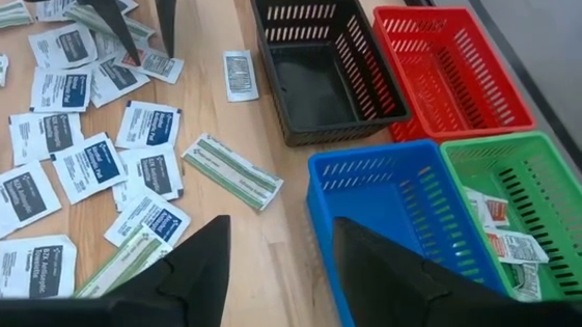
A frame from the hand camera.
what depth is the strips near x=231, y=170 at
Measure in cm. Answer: 30.2
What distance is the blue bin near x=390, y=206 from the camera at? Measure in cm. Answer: 30.5
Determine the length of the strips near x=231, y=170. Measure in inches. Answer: 3.5
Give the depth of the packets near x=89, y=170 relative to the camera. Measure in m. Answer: 0.281
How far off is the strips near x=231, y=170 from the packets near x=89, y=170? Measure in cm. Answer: 12.0
